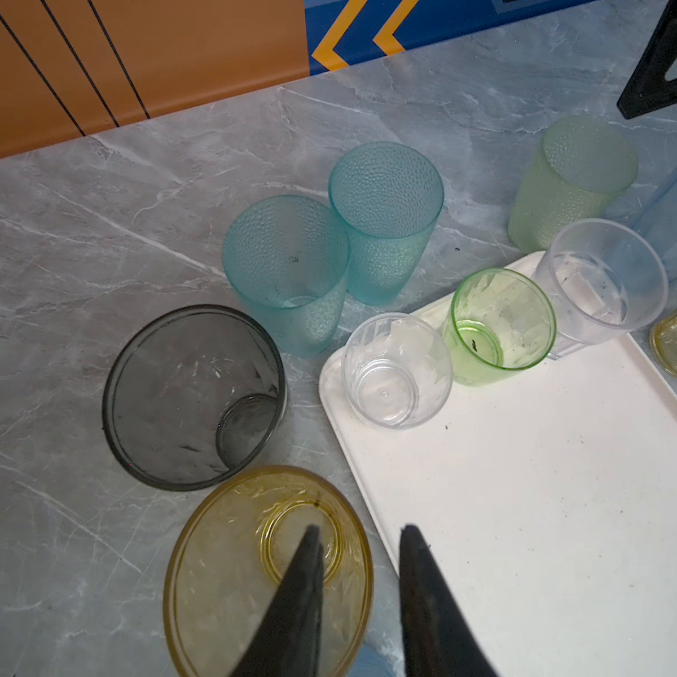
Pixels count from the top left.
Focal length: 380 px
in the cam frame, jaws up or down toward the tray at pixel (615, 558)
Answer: down
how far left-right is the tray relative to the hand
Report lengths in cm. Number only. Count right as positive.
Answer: 19.2
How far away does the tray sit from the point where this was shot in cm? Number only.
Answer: 28.6
